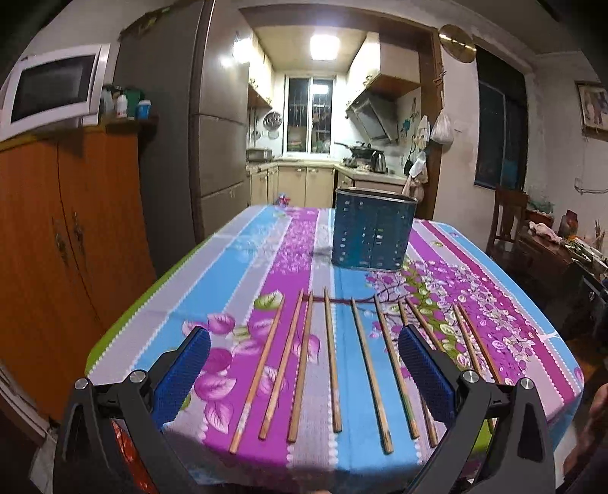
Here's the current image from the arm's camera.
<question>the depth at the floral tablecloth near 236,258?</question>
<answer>18.3 inches</answer>
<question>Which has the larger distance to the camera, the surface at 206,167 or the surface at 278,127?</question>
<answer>the surface at 278,127</answer>
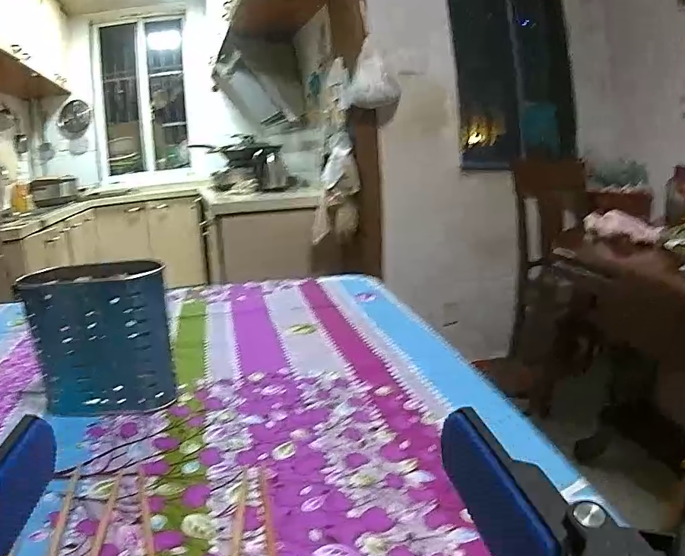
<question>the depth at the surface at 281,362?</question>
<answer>21.1 inches</answer>
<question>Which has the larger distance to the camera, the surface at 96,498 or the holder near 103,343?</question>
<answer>the holder near 103,343</answer>
